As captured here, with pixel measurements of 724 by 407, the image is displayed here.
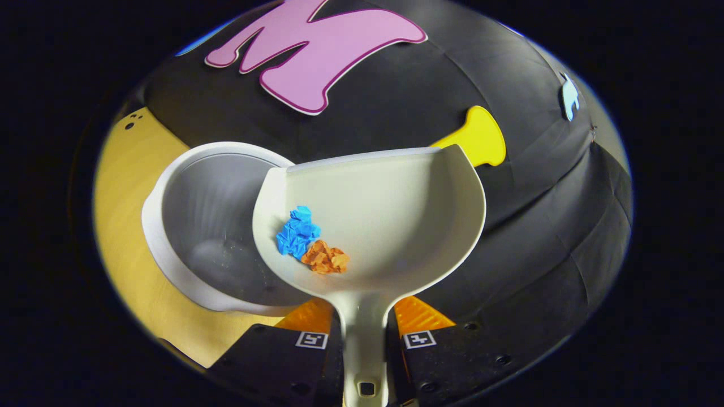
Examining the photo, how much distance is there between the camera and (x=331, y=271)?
0.475ft

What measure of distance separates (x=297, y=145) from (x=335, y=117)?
0.287ft

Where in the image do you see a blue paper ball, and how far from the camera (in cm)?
[297, 230], 15.7 cm

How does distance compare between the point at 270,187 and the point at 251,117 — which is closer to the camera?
the point at 270,187

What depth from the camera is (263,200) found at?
0.160 meters

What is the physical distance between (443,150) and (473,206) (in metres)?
0.080

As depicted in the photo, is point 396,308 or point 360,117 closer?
point 396,308

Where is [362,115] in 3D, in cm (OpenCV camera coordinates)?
(0.0, -16.1, 24.6)

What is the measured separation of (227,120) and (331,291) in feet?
1.219

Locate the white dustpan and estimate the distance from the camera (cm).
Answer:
(396,220), 15.7 cm

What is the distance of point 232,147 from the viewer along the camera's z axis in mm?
177

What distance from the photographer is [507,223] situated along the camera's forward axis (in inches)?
14.40

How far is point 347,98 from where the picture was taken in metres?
0.226

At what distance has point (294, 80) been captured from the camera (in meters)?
0.198

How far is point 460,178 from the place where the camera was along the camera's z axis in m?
0.151

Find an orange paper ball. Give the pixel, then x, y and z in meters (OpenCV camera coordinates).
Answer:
(326,258), at (-0.032, 0.049, 0.148)

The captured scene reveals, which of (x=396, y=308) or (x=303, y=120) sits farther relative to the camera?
(x=303, y=120)

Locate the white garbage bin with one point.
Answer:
(186, 226)

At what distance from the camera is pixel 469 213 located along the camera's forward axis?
0.130 m

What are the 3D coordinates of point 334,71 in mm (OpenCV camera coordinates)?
(-42, -228, 191)
